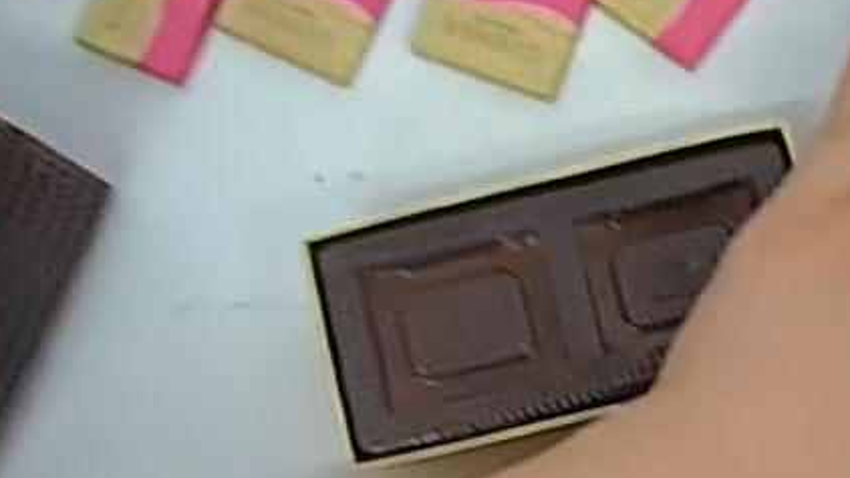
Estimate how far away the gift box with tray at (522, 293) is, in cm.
28.6
